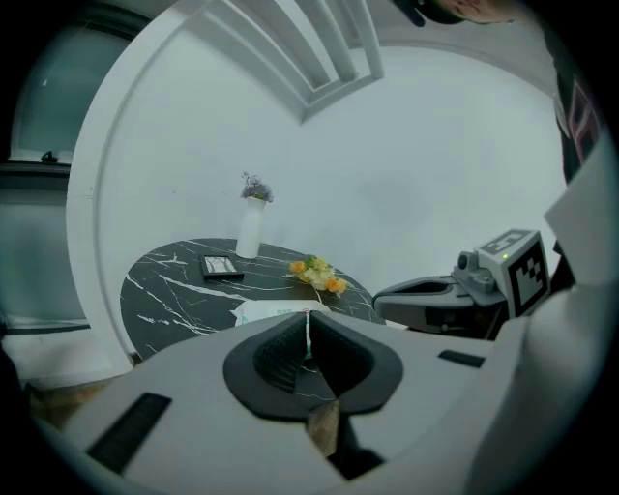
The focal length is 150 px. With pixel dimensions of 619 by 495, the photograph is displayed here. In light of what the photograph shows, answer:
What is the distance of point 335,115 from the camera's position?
0.77 m

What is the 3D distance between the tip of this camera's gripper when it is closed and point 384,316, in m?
0.09

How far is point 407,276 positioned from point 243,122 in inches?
43.45

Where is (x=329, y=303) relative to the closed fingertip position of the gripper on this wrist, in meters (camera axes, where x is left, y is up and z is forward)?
(-0.053, -0.119, 0.295)

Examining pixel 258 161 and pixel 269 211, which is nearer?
pixel 258 161

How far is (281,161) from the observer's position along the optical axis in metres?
0.87

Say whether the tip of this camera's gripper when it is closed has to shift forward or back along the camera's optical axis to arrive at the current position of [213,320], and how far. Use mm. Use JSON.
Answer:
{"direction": "forward", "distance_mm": 111}

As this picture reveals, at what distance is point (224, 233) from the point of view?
0.70 metres

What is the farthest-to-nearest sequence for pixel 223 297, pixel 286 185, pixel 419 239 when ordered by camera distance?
pixel 286 185
pixel 419 239
pixel 223 297

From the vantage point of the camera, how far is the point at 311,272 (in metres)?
0.48

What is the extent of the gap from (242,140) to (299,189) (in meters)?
0.44

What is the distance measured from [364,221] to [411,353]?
2.365ft

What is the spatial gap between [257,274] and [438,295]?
45.7 centimetres

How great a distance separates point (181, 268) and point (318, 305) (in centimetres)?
38.3

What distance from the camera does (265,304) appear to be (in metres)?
0.25

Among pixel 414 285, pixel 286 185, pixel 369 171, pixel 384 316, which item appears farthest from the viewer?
pixel 286 185

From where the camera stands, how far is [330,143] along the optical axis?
0.79 meters

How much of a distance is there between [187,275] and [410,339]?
1.482 ft

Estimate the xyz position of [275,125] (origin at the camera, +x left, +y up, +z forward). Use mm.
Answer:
(201, 720, 727)

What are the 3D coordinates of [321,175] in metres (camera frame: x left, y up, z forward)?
(-0.078, 0.410, 0.821)

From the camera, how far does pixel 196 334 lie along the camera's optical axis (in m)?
0.18

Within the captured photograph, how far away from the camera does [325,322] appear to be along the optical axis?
0.08m

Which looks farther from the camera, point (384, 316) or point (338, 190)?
point (338, 190)

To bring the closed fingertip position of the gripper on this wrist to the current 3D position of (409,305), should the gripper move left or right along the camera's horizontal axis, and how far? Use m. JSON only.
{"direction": "right", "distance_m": 0.090}

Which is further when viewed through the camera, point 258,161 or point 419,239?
point 258,161

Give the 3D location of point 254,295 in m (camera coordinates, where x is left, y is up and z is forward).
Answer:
(0.134, -0.129, 0.343)

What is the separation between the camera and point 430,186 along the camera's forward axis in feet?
1.75
